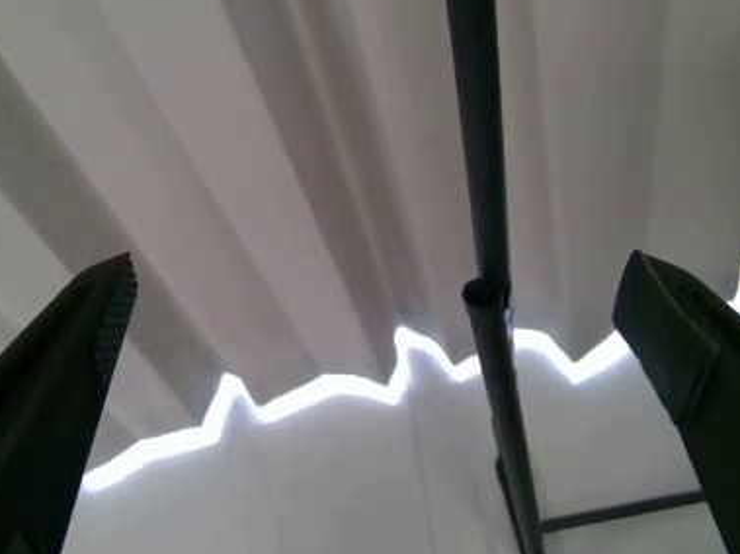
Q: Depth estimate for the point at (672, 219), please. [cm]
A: 101.1 centimeters
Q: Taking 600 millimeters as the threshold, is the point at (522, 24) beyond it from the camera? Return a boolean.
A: true
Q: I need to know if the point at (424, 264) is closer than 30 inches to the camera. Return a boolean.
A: false
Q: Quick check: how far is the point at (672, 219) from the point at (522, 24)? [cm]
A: 44.4 centimeters
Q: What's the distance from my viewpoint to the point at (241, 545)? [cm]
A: 106.1 centimeters
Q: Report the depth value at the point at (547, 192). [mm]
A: 936 millimeters
